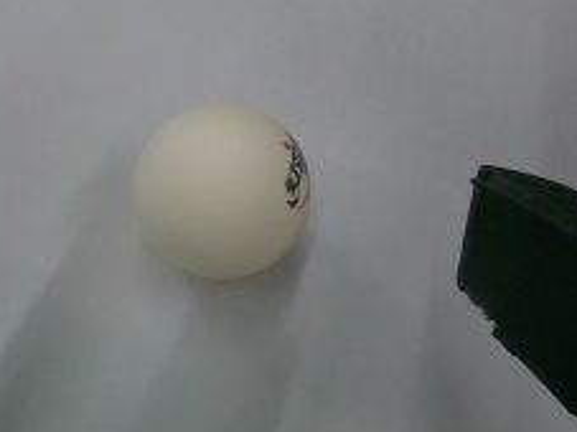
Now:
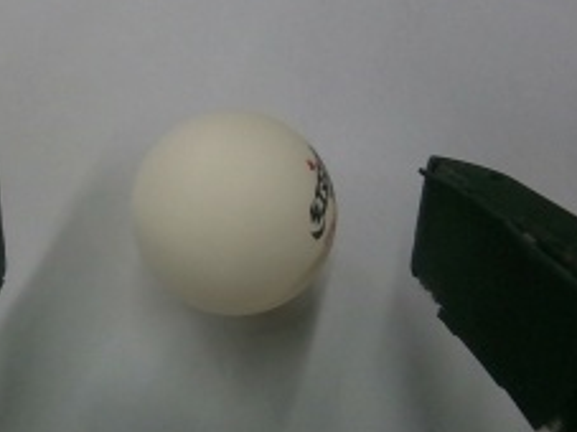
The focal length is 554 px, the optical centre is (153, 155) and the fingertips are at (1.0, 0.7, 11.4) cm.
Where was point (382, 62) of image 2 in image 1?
[362, 70]
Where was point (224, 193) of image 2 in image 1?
[212, 170]
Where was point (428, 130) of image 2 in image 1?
[403, 129]
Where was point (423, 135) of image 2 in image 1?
[399, 133]
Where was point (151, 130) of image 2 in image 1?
[150, 130]
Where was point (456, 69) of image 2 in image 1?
[429, 76]
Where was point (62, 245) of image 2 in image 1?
[74, 227]
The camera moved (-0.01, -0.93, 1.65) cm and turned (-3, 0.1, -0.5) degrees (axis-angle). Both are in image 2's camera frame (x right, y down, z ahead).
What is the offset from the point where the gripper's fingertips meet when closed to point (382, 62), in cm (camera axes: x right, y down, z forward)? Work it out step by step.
Match in image 1: (362, 70)
Lens distortion: small
Corrected for the turn = (362, 70) rotated by (3, -0.1, 0.5) degrees = (364, 42)
Disparity in y = 42 − 62 = -20 px
Pixels from centre = 42 − 155 = -113 px
Depth = (focal length × move down − pixels from centre × move ahead) ÷ disparity = (554 × (-0.93) − (-113) × 1.65) ÷ (-20) = (-515.22 − (-186.45)) ÷ (-20) = -328.77 ÷ (-20) = 16.4 cm
Right of the camera = (x − centre x) × depth ÷ focal length = (382 − 153) × 16.4 ÷ 554 = 6.8 cm
Down from the camera = (y − centre y) × depth ÷ focal length = (62 − 155) × 16.4 ÷ 554 = -2.8 cm
From the fingertips = (right, down, depth) − fingertips = (6.8, -2.8, 16.4) − (1.0, 0.7, 11.4) = (5.8, -3.5, 5.0) cm
Between the fingers? no
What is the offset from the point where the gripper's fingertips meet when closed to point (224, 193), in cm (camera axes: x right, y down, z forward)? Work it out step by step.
Match in image 1: (212, 170)
Lens distortion: small
Corrected for the turn = (212, 170) rotated by (3, -0.1, 0.5) degrees = (211, 141)
Disparity in y = 141 − 193 = -52 px
Pixels from centre = 141 − 155 = -14 px
Depth = (focal length × move down − pixels from centre × move ahead) ÷ disparity = (554 × (-0.93) − (-14) × 1.65) ÷ (-52) = (-515.22 − (-23.1)) ÷ (-52) = -492.12 ÷ (-52) = 9.5 cm
Right of the camera = (x − centre x) × depth ÷ focal length = (224 − 153) × 9.5 ÷ 554 = 1.2 cm
Down from the camera = (y − centre y) × depth ÷ focal length = (193 − 155) × 9.5 ÷ 554 = 0.7 cm
From the fingertips = (right, down, depth) − fingertips = (1.2, 0.7, 9.5) − (1.0, 0.7, 11.4) = (0.2, 0.0, -1.9) cm
Between the fingers? yes
